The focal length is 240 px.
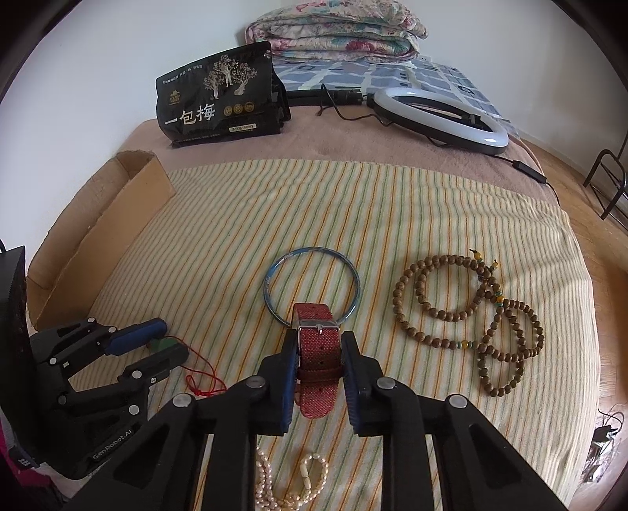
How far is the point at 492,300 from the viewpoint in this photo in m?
0.152

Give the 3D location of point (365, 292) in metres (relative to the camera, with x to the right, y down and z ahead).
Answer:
(0.036, 0.014, 0.174)

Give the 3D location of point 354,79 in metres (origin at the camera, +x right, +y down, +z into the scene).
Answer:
(0.112, -0.560, 0.530)

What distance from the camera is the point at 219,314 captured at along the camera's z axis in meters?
0.175

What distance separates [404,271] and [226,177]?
0.229 meters

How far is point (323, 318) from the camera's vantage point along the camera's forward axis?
124 mm

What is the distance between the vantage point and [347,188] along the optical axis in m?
0.232

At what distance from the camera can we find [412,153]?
26.8 centimetres

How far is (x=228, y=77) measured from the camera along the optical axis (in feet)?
0.840

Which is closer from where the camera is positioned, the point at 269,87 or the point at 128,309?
the point at 128,309

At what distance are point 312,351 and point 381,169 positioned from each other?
0.709ft

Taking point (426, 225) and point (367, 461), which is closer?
point (367, 461)

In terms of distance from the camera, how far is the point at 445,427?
0.058m

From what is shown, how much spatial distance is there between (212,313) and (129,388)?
0.090 metres

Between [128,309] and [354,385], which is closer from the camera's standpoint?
[354,385]

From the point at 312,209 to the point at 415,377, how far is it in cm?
16.5

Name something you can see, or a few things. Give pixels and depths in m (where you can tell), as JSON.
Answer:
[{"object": "blue bangle", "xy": [312, 289]}, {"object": "red watch strap", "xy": [318, 354], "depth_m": 0.108}]

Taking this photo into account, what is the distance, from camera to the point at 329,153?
278mm
